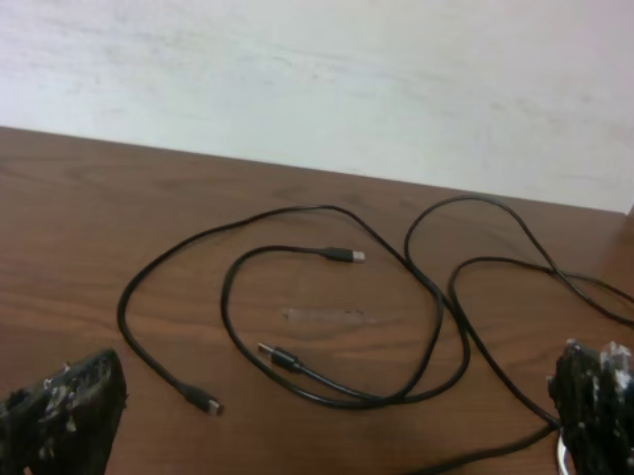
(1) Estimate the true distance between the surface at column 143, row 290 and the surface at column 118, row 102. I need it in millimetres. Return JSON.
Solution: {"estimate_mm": 323}
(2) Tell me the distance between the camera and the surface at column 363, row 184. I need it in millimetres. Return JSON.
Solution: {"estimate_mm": 598}
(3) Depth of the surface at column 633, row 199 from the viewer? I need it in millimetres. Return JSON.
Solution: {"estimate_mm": 653}
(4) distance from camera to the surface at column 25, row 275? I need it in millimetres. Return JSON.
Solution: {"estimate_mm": 347}
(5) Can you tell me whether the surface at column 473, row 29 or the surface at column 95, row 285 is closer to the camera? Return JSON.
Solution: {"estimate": "surface at column 95, row 285"}
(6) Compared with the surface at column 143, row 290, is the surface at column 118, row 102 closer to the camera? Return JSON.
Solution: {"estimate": false}
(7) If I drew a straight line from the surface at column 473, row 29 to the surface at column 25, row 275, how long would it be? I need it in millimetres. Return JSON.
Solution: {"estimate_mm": 547}
